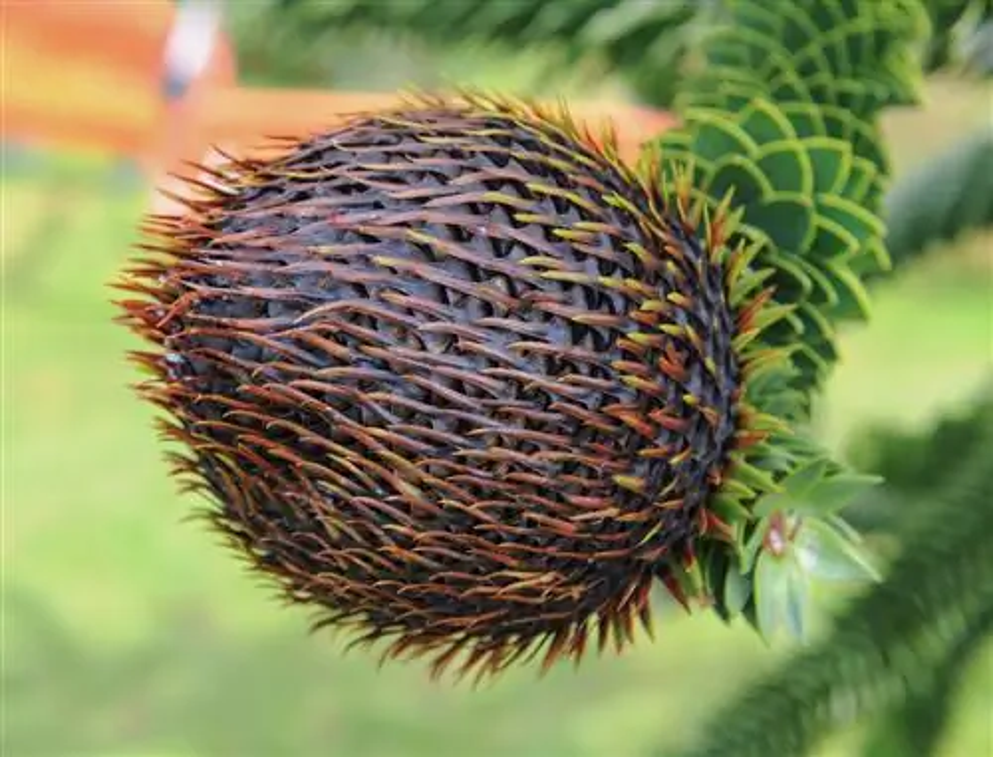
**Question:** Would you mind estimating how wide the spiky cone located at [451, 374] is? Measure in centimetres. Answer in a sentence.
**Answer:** The real width of the spiky cone located at [451, 374] is roughly 15.5cm.

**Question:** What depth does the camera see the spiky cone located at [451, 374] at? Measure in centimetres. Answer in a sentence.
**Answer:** Relative to the camera, the spiky cone located at [451, 374] sits at a depth of 51.6cm.

